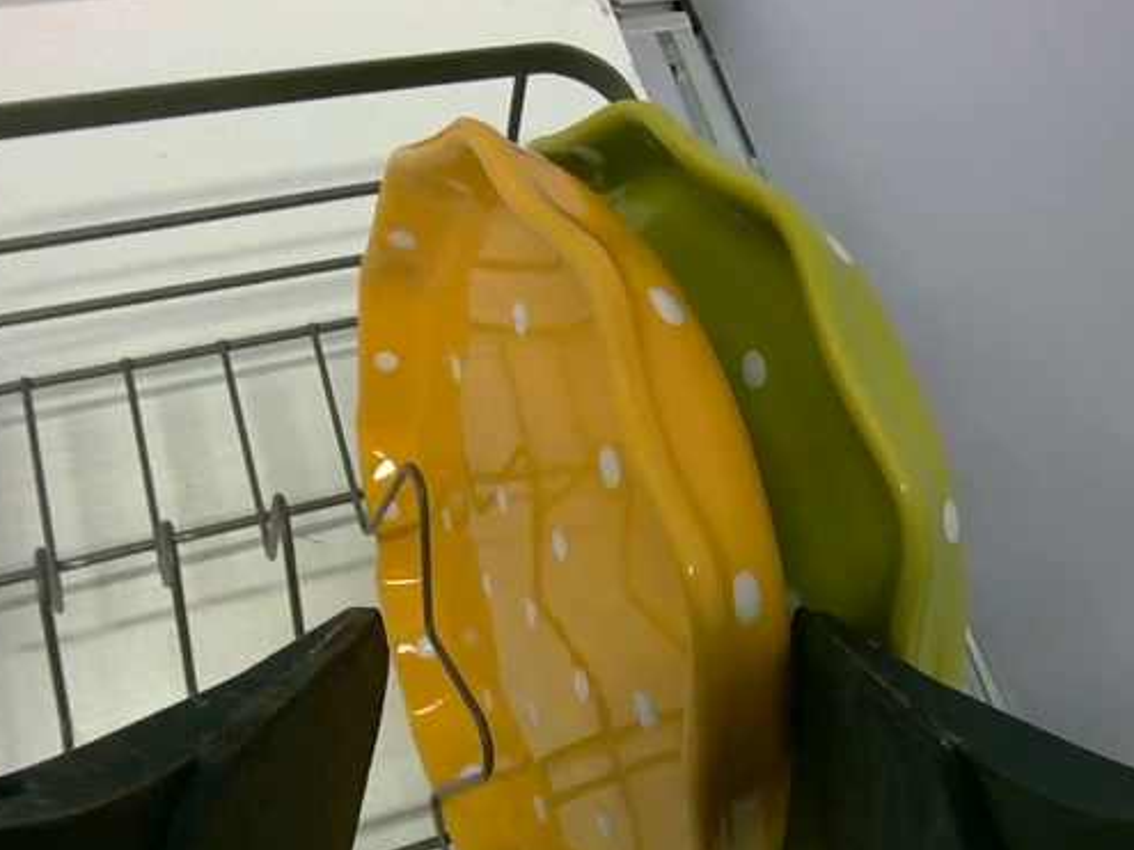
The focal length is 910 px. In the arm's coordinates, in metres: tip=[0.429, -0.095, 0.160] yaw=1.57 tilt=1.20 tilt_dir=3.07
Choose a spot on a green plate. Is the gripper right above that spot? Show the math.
Green plate: pixel (841, 415)
Spot straight below the gripper: (550, 667)
Error right in the image ≈ 0.036 m
Error up in the image ≈ 0.028 m
Image right, in the arm's axes = (cos(yaw), sin(yaw)) = (cos(1.57), sin(1.57)) = (0.001, 1.000)
Image up, in the arm's axes = (-sin(yaw), cos(yaw)) = (-1.000, 0.001)
Move = error right × image right + error up × image up = 0.036 × (0.001, 1.000) + 0.028 × (-1.000, 0.001) = (-0.028, 0.036) m
New position = tip + move = (0.429, -0.095) + (-0.028, 0.036) = (0.401, -0.059) m
Distance to move = √((-0.028)² + 0.036²) = 0.046 m
Lined up (within 0.02 m)? 0.046 ≥ 0.02, so no
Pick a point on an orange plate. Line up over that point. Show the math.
Orange plate: pixel (567, 576)
Spot straight below the gripper: (550, 667)
Error right in the image ≈ 0.002 m
Error up in the image ≈ 0.016 m
Image right, in the arm's axes = (cos(yaw), sin(yaw)) = (cos(1.57), sin(1.57)) = (0.001, 1.000)
Image up, in the arm's axes = (-sin(yaw), cos(yaw)) = (-1.000, 0.001)
Move = error right × image right + error up × image up = 0.002 × (0.001, 1.000) + 0.016 × (-1.000, 0.001) = (-0.016, 0.002) m
New position = tip + move = (0.429, -0.095) + (-0.016, 0.002) = (0.413, -0.093) m
Distance to move = √((-0.016)² + 0.002²) = 0.016 m
Lined up before the move (within 0.02 m)? 0.016 < 0.02, so yes
